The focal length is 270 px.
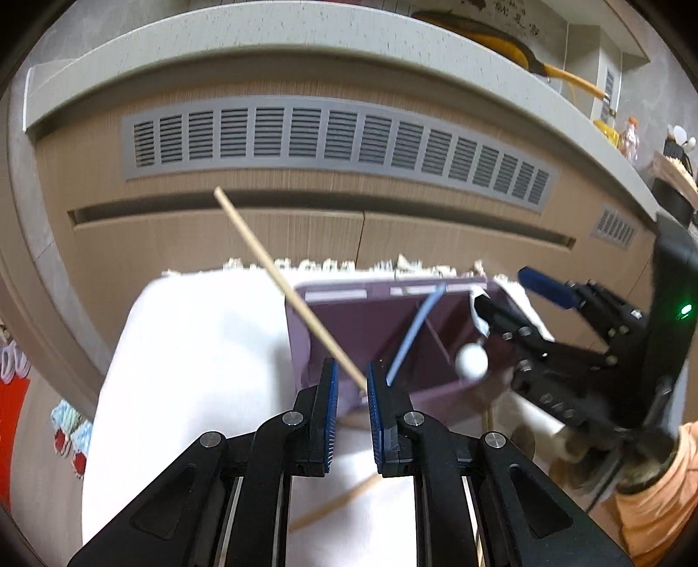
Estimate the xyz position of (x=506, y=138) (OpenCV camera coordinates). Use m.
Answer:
(0.201, -0.201, 0.257)

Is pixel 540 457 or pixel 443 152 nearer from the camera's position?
pixel 540 457

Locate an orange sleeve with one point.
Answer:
(655, 501)

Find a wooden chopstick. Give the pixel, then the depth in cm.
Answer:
(279, 279), 15.7 cm

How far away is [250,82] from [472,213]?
321 millimetres

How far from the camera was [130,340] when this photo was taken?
0.221m

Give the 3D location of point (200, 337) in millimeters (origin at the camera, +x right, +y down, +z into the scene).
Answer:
(-156, 45, 248)

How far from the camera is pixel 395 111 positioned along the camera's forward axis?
0.762ft

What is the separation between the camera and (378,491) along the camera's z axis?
168 millimetres

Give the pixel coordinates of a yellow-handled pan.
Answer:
[562,73]

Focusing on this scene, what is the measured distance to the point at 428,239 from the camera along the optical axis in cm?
35.1

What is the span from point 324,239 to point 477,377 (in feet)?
0.807

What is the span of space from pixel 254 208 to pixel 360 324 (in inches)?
7.93

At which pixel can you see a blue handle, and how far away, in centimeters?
[416,331], 17.7 centimeters

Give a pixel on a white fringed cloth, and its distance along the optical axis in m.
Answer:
[196,349], 0.237 m

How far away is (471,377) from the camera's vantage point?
0.142 m

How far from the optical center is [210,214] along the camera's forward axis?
0.917 ft

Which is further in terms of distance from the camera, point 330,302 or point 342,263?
point 342,263

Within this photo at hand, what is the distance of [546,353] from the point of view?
0.119 m

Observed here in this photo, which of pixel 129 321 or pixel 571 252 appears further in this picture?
pixel 571 252

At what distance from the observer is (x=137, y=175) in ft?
0.716

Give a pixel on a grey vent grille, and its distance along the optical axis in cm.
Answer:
(331, 139), 24.6 cm

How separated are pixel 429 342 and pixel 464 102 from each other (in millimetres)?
268
